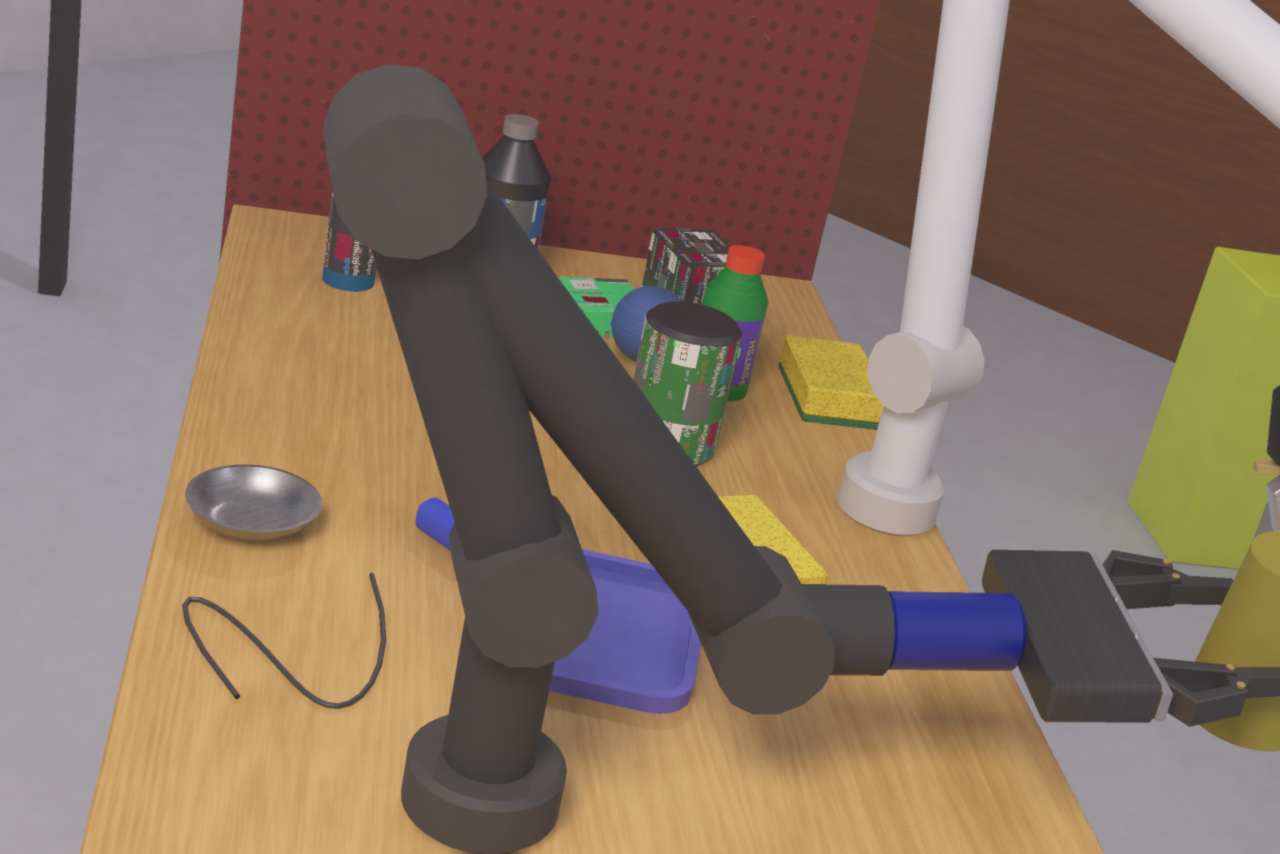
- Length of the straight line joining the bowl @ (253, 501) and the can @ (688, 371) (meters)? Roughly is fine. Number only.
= 0.3
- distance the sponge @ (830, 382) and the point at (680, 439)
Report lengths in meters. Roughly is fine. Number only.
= 0.2
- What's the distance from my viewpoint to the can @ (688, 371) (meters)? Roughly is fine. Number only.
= 1.4
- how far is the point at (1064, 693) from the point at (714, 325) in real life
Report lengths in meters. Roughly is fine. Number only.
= 0.5
